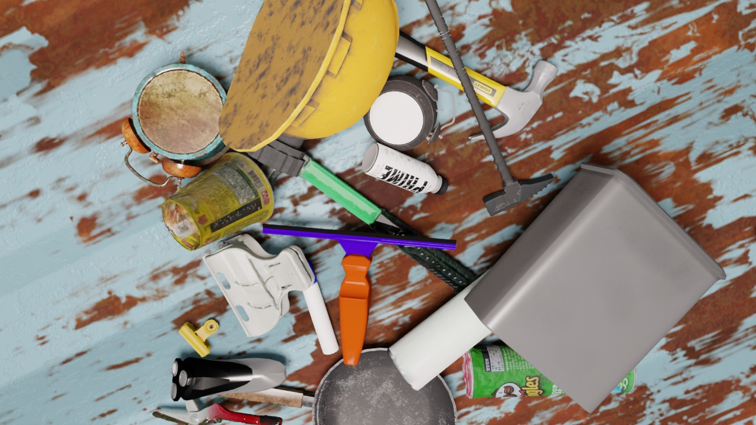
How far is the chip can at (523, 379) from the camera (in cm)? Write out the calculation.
Edges: (463, 373), (635, 369)
True span parallel to the image plane ≈ 23.5 cm
Span in pixels = √((635 - 463)² + (373 - 369)²) = 172 px
Focal length ≈ 540 px
Distance from the camera = focal length · true span / span in pixels = 540 · 23.5 / 172 = 73.8 cm
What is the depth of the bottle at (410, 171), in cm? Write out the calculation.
Edges: (364, 154), (447, 189)
True span parallel to the image plane ≈ 11.5 cm
Span in pixels = √((447 - 364)² + (189 - 154)²) = 90 px
Distance from the camera = focal length · true span / span in pixels = 540 · 11.5 / 90 = 69.0 cm
